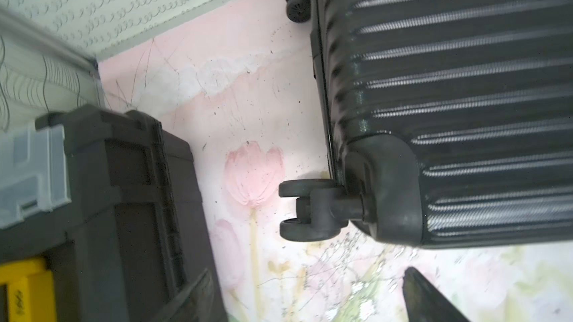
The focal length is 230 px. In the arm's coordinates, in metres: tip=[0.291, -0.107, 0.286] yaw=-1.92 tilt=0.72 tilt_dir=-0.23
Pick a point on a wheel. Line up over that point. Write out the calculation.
Wheel: at (300, 234)
Where the gripper would land: (328, 234)
Gap right in the picture ≈ -0.015 m
Gap up in the picture ≈ 0.013 m
Picture right, in the arm's axes = (cos(yaw), sin(yaw)) = (cos(-1.92), sin(-1.92)) = (-0.342, -0.940)
Picture up, in the arm's axes = (-sin(yaw), cos(yaw)) = (0.940, -0.342)
Move = gap right · picture right + gap up · picture up = -0.015 · (-0.342, -0.940) + 0.013 · (0.940, -0.342) = (0.017, 0.010) m
Goal = tip + move = (0.291, -0.107) + (0.017, 0.010) = (0.308, -0.097) m
Distance to move = √(0.017² + 0.010²) = 0.01972 m
Lined up already (within 0.02 m)? 0.01972 < 0.02, so yes
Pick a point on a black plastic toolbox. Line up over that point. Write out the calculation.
Black plastic toolbox: at (115, 242)
Where the gripper would land: (328, 234)
Gap right in the picture ≈ -0.207 m
Gap up in the picture ≈ 0.003 m
Picture right, in the arm's axes = (cos(yaw), sin(yaw)) = (cos(-1.92), sin(-1.92)) = (-0.342, -0.940)
Picture up, in the arm's axes = (-sin(yaw), cos(yaw)) = (0.940, -0.342)
Move = gap right · picture right + gap up · picture up = -0.207 · (-0.342, -0.940) + 0.003 · (0.940, -0.342) = (0.074, 0.194) m
Goal = tip + move = (0.291, -0.107) + (0.074, 0.194) = (0.365, 0.087) m
Distance to move = √(0.074² + 0.194²) = 0.208 m
Lined up already (within 0.02 m)? 0.208 ≥ 0.02, so no
